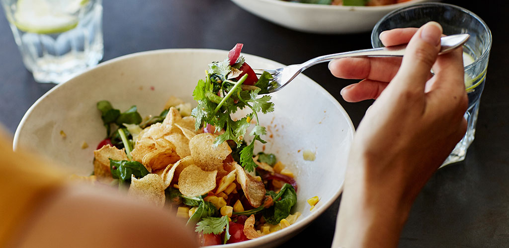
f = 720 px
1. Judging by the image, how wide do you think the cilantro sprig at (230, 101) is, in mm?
It measures about 70mm.
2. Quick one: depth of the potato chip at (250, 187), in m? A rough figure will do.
Around 0.61m.
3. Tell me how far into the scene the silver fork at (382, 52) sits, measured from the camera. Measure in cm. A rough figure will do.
The depth is 56cm.
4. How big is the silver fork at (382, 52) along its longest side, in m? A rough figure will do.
0.17m, roughly.
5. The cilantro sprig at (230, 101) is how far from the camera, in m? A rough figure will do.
Its depth is about 0.60m.
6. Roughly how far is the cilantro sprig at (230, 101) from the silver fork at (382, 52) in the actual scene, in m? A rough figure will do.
I'd say 0.13m.
